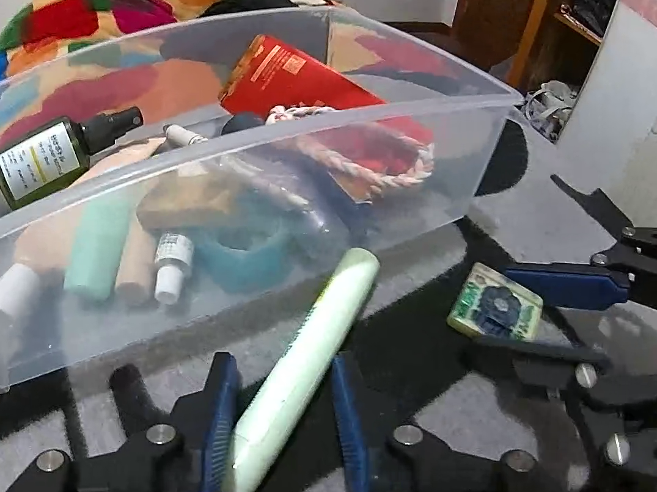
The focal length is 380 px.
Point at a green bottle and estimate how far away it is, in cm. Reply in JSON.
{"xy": [49, 157], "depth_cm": 16.3}
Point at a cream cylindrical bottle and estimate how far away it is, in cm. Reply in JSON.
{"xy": [263, 428], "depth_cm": 10.2}
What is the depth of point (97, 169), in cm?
18.0
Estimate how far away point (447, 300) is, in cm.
14.7
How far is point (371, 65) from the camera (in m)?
0.205
